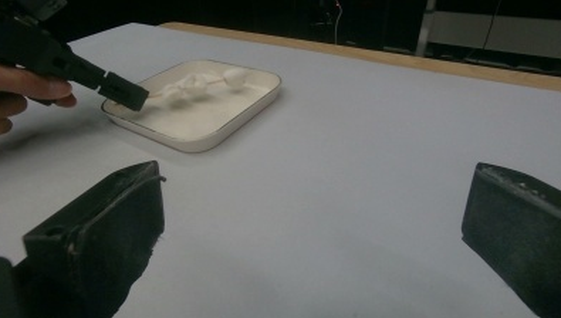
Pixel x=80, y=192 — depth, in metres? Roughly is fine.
0.24
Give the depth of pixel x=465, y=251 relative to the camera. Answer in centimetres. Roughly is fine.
18
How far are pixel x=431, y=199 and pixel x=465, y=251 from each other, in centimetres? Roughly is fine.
4
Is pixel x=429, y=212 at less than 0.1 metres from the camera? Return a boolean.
False
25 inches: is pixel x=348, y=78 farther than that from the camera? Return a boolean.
False
